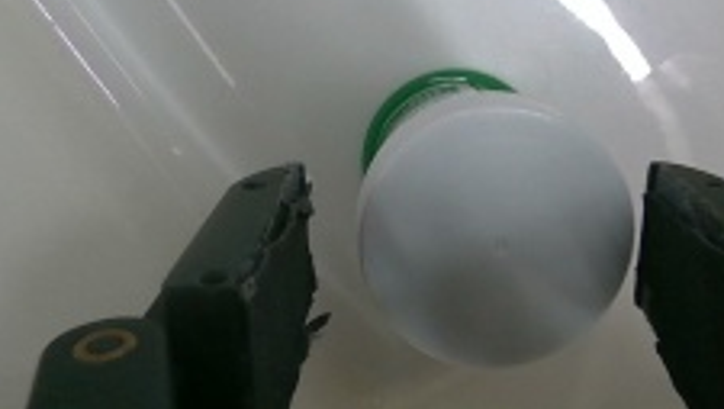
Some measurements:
true distance the spot at pixel <75, 117> to the small white bottle at <497, 230>: 10.4cm
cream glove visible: no
depth reading for the spot at pixel <580, 262>: 8.6cm
